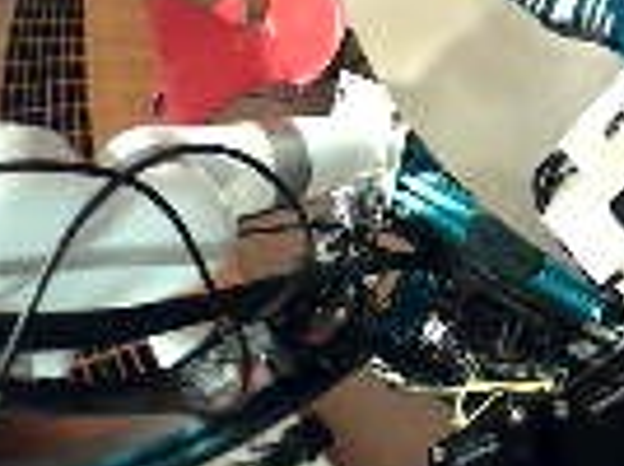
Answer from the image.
**Question:** For the point at x=468, y=226 and the point at x=440, y=156, whose distance to the camera is larger? Tell me briefly.
**Answer:** The point at x=468, y=226 is the more distant one.

**Question:** Tell me the distance between the point at x=412, y=44 and the point at x=440, y=156. [mm] Tell me briefly.
**Answer:** ~111 millimeters

**Question:** If I'm looking through this camera, how far away is the point at x=365, y=412 in mm? Tell me briefly.
**Answer:** 2735 millimeters.

**Question:** Tell me the distance from the viewpoint to the point at x=123, y=221. [mm] Tell me briefly.
**Answer:** Estimated at 228 millimeters.

